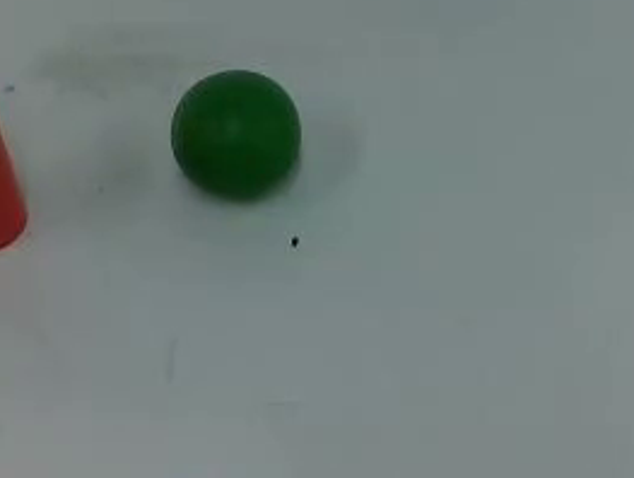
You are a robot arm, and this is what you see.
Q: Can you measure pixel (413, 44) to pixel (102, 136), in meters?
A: 0.123 m
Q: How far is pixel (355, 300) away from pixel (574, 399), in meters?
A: 0.078 m
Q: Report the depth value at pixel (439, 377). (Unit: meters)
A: 0.464 m
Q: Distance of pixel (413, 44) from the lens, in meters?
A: 0.559 m
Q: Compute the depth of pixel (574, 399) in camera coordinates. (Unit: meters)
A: 0.457 m
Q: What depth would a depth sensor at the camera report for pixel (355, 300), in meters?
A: 0.484 m
